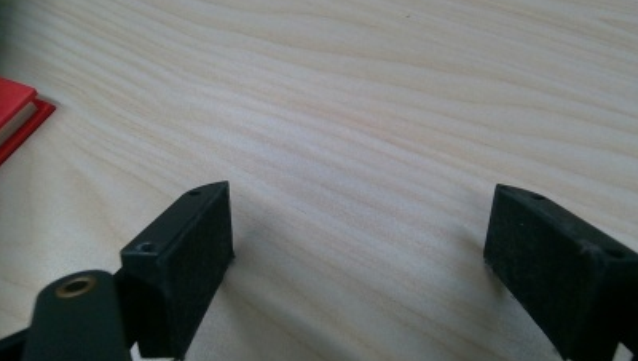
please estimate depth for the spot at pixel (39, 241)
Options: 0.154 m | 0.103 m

0.103 m

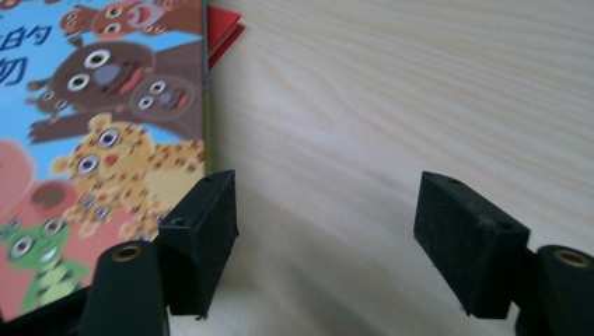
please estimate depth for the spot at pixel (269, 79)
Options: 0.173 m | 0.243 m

0.173 m

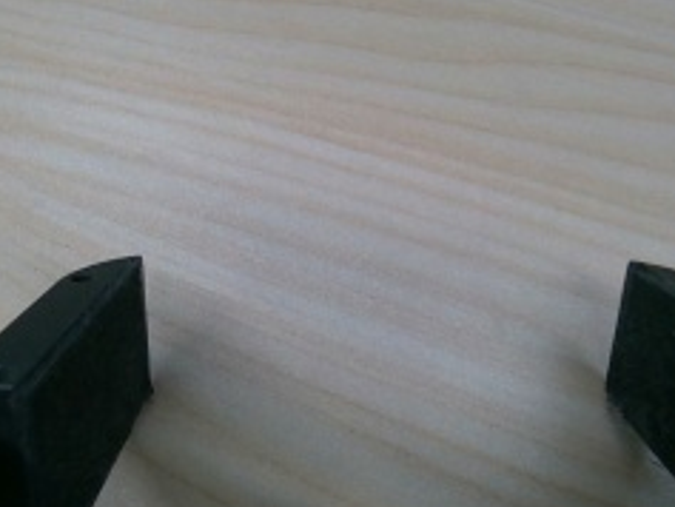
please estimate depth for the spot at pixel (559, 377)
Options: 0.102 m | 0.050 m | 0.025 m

0.102 m

